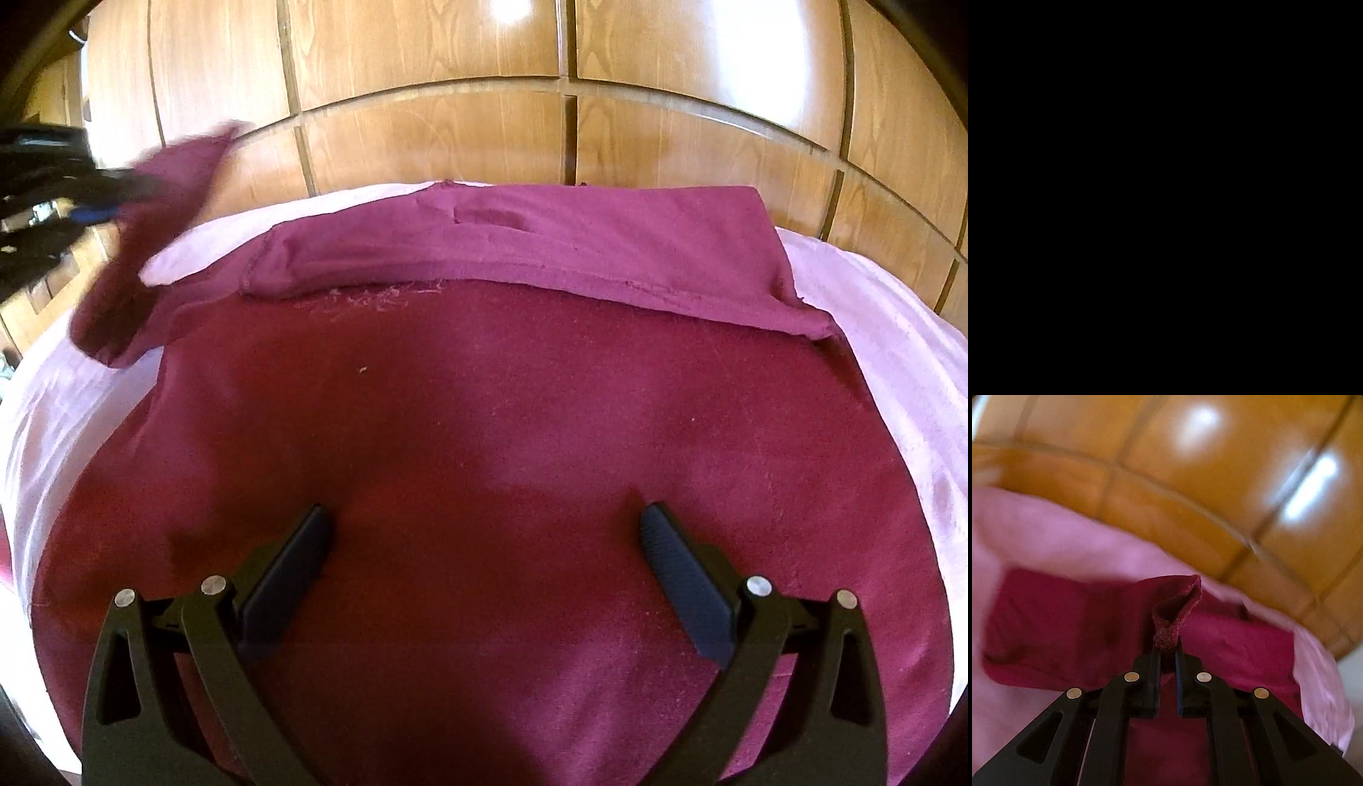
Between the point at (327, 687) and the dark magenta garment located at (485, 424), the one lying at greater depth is the dark magenta garment located at (485, 424).
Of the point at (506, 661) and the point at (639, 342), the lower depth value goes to the point at (506, 661).
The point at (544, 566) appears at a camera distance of 104 millimetres.
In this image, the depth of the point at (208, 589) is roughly 61 millimetres.
